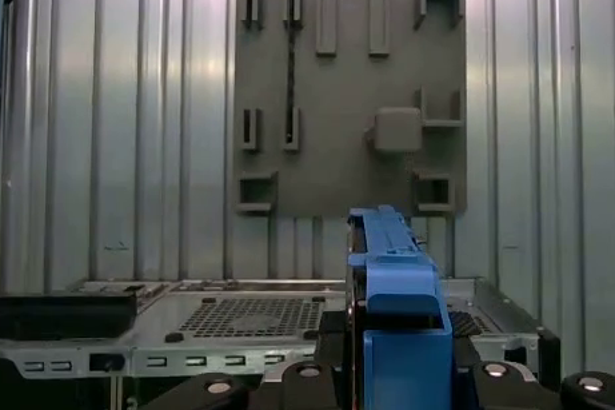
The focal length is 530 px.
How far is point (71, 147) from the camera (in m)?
0.47
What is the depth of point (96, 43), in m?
0.48
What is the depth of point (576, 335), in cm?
47.9
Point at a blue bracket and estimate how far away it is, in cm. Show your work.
Pixel: (407, 354)
Endpoints: (365, 330), (449, 322)
Apparent size = sqrt((449 - 365)^2 + (330 - 322)^2) = 84 px
Real size: about 2.0 cm
Depth = focal length * real size / apparent size = 530 * 2.0 / 84 = 12.6 cm
